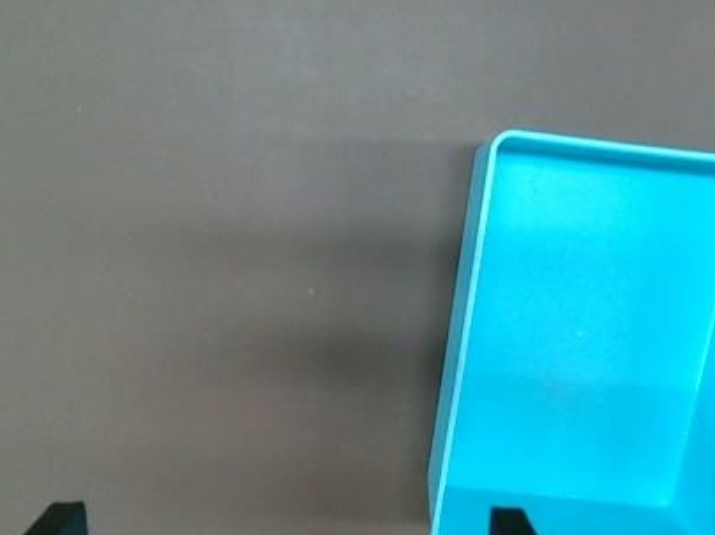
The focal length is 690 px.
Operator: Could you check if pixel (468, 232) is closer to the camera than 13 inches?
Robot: No.
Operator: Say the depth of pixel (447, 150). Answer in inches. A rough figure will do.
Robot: 22 inches.
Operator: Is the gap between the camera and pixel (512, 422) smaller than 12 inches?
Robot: No.
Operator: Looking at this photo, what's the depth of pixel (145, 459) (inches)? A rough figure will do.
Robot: 23 inches.
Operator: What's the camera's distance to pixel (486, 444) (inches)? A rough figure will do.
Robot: 24 inches.
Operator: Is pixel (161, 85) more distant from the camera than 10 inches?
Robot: Yes.
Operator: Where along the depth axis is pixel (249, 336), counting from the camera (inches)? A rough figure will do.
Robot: 23 inches.
